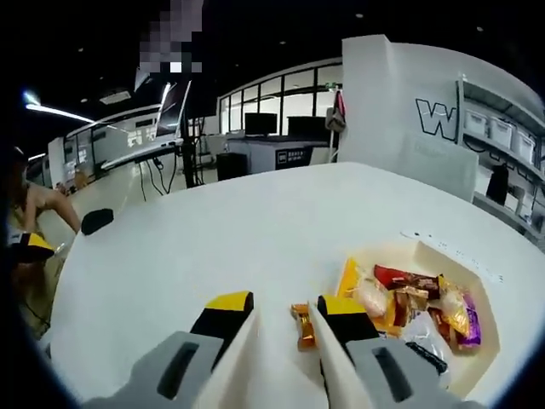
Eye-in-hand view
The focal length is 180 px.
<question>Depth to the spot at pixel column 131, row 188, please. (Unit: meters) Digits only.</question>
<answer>2.25</answer>
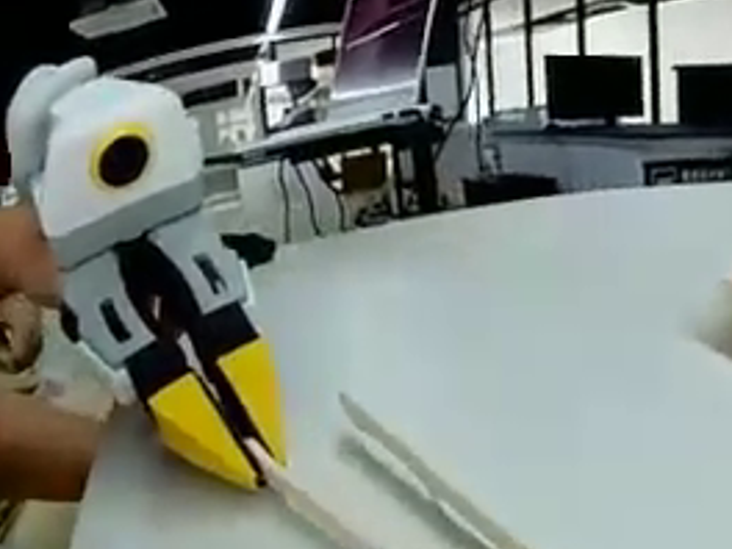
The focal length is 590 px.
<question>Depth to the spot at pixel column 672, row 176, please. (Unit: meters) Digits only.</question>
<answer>2.07</answer>
